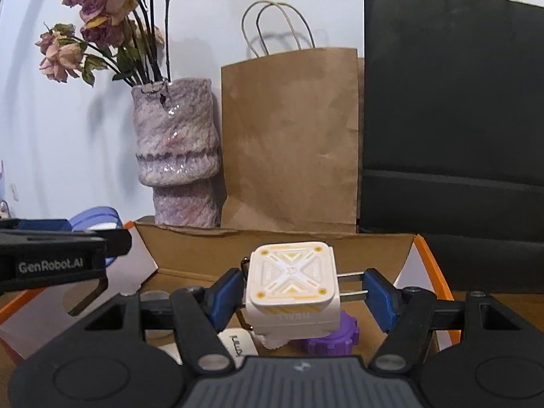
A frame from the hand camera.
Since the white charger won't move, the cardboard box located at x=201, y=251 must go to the right in the image to meet it.
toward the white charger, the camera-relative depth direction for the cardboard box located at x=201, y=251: closer
